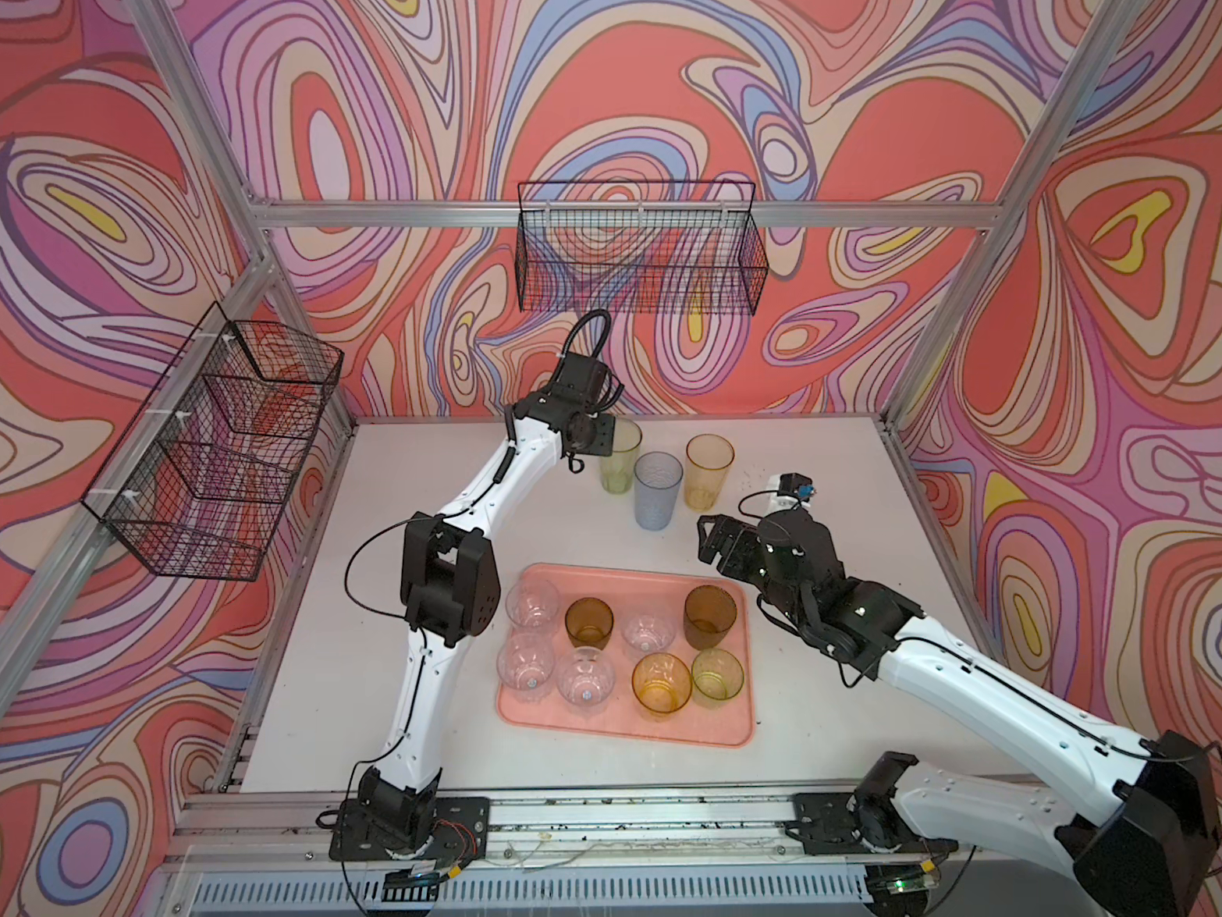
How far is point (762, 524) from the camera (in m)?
0.605
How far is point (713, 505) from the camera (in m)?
1.074
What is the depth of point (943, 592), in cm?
98.3
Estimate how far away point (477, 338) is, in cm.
111.8
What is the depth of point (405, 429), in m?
1.258
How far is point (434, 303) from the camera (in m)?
1.060
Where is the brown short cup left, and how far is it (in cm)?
(589, 618), 87.2 cm
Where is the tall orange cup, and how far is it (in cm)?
(708, 456), 98.9 cm
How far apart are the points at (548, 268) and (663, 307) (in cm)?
22.6
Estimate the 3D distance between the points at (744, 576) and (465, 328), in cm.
71.5
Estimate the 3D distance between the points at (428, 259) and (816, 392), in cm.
83.1
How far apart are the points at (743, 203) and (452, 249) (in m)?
0.489
